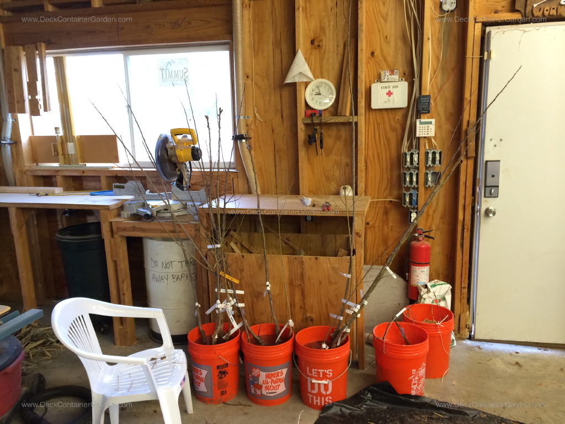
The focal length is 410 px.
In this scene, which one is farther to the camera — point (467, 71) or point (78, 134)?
point (78, 134)

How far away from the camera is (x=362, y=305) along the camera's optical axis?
2143mm

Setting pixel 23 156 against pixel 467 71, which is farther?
pixel 23 156

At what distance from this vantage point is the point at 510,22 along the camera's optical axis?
2.47 meters

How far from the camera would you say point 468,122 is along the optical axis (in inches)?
102

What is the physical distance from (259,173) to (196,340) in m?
1.25

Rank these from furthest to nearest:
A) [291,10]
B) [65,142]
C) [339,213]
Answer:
[65,142] > [291,10] > [339,213]

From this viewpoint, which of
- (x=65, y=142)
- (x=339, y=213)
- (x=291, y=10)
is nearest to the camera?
(x=339, y=213)

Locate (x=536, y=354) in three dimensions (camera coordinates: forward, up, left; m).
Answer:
(2.63, -0.91, -1.62)

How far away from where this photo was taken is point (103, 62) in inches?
129

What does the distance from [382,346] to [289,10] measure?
2184mm

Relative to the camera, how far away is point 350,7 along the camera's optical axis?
265cm

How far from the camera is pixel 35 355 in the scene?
2736 mm

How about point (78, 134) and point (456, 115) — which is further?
point (78, 134)

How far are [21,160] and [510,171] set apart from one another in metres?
3.69

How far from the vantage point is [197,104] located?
126 inches

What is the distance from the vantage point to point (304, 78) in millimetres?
2725

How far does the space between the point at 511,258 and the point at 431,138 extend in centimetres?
93

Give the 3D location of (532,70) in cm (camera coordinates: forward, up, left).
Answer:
(246, 84, -148)

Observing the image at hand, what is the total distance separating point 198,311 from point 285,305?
52 cm

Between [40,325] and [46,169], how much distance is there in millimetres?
1235

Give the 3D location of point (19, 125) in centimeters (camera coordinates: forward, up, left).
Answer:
(336, 70, 214)

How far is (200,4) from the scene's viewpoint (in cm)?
289
